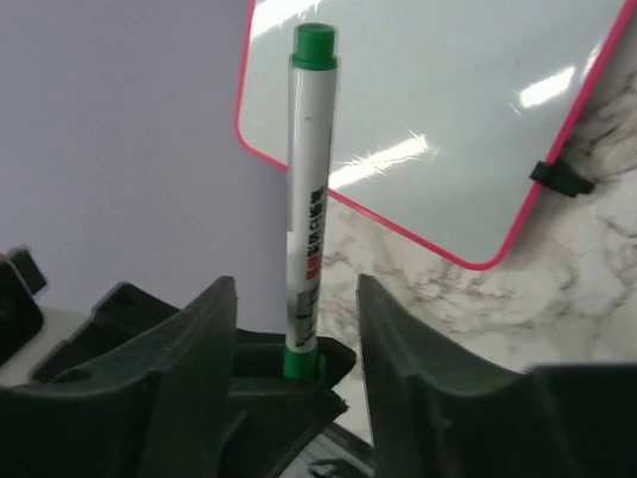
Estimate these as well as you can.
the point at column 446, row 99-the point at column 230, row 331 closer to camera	The point at column 230, row 331
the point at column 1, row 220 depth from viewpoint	64 cm
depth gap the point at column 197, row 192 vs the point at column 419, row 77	42 cm
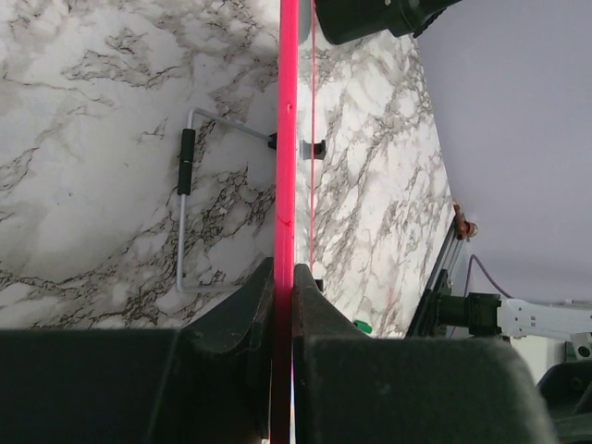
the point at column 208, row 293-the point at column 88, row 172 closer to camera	The point at column 88, row 172
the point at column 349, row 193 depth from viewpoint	51 cm
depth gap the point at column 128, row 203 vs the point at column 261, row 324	18 cm
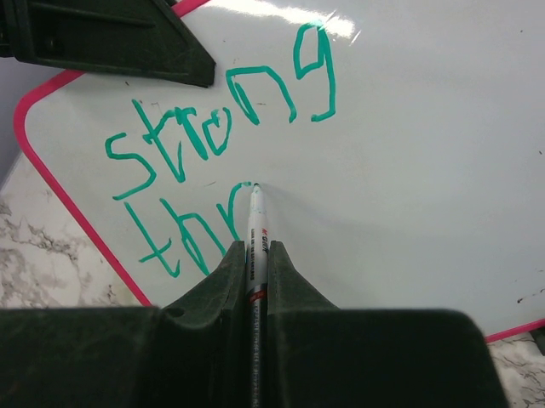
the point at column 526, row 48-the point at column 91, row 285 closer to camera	The point at column 526, row 48
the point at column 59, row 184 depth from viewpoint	20 cm
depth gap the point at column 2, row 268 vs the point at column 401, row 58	27 cm
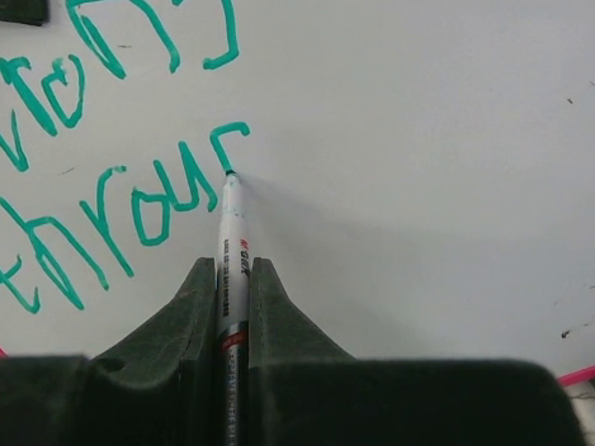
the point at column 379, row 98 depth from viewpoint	18 cm
